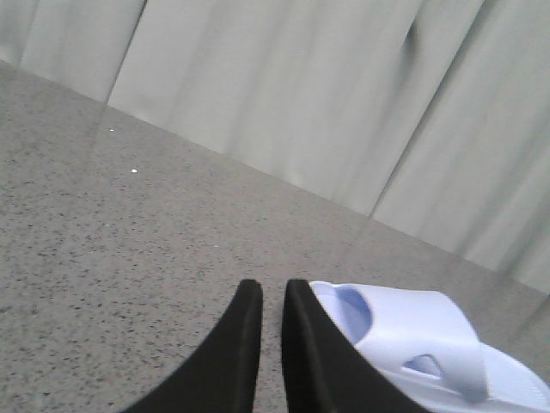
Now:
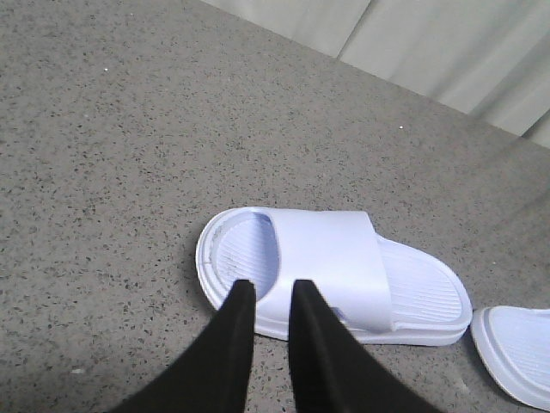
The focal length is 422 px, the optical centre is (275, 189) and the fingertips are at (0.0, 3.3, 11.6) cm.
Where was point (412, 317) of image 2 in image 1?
[501, 395]
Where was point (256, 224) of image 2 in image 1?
[337, 301]
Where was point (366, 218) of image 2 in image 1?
[449, 301]
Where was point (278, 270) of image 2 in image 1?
[371, 321]
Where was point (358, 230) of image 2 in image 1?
[443, 308]
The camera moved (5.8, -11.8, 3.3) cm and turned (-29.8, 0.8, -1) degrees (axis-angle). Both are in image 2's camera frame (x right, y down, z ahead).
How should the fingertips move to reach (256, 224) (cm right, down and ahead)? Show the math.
Match in image 1: (337, 301)
Lens distortion: small
With the camera's turn undone = (337, 301) rotated by (29.8, -0.8, 1) degrees = (331, 77)
Disparity in y = 77 − 224 = -147 px
Pixels from centre = 77 − 189 = -112 px
Depth = (focal length × move down − pixels from centre × move ahead) / disparity = (422 × (-11.8) − (-112) × 3.3) / (-147) = (-4979.6 − (-369.6)) / (-147) = -4610 / (-147) = 31.4 cm
Right of the camera = (x − centre x) × depth / focal length = (256 − 275) × 31.4 / 422 = -1.4 cm
Down from the camera = (y − centre y) × depth / focal length = (224 − 189) × 31.4 / 422 = 2.6 cm
Offset = (right, down, depth) − fingertips = (-1.4, 2.6, 31.4) − (0.0, 3.3, 11.6) = (-1.4, -0.7, 19.8) cm
Between the fingers? no
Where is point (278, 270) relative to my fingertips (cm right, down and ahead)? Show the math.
Match in image 1: (371, 321)
Lens distortion: small
With the camera's turn undone = (371, 321) rotated by (29.8, -0.8, 1) degrees = (362, 98)
Disparity in y = 98 − 270 = -172 px
Pixels from centre = 98 − 189 = -91 px
Depth = (focal length × move down − pixels from centre × move ahead) / disparity = (422 × (-11.8) − (-91) × 3.3) / (-172) = (-4979.6 − (-300.3)) / (-172) = -4679.3 / (-172) = 27.2 cm
Right of the camera = (x − centre x) × depth / focal length = (278 − 275) × 27.2 / 422 = 0.2 cm
Down from the camera = (y − centre y) × depth / focal length = (270 − 189) × 27.2 / 422 = 5.2 cm
Offset = (right, down, depth) − fingertips = (0.2, 5.2, 27.2) − (0.0, 3.3, 11.6) = (0.2, 1.9, 15.6) cm
Between the fingers? no
